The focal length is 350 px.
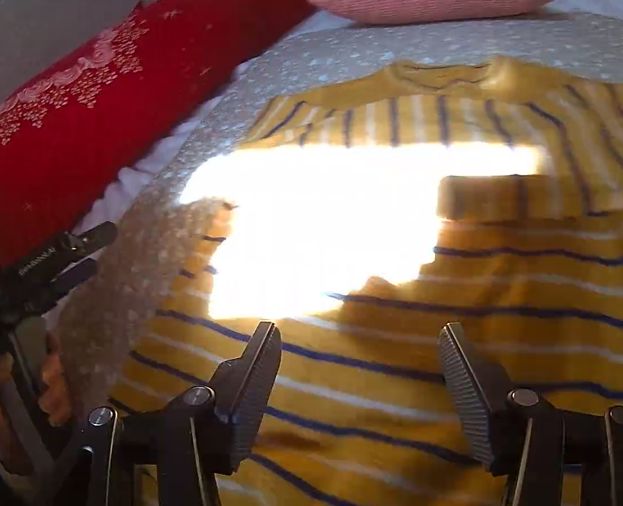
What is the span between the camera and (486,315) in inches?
6.51

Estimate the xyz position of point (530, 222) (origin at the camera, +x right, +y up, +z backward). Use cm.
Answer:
(13.3, 1.8, -18.0)

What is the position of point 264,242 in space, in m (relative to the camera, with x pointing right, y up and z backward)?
(-0.037, 0.008, -0.266)

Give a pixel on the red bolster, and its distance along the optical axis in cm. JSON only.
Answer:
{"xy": [101, 115], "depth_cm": 40.3}

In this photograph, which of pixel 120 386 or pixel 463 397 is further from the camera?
pixel 120 386

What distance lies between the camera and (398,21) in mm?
474

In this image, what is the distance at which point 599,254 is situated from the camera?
145 mm

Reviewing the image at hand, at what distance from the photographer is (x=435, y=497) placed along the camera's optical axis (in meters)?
0.12

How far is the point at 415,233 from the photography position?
0.701 feet

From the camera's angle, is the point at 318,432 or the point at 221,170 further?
the point at 221,170

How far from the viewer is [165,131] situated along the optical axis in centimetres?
50.8

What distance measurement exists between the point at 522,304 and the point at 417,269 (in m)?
0.07

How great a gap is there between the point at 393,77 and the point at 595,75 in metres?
0.24

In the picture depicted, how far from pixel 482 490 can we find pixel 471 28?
1.773 ft

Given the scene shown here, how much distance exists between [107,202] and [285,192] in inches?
12.40

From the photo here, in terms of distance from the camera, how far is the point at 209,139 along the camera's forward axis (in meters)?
0.42

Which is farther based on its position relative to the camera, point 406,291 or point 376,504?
point 406,291

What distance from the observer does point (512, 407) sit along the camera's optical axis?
0.06 m
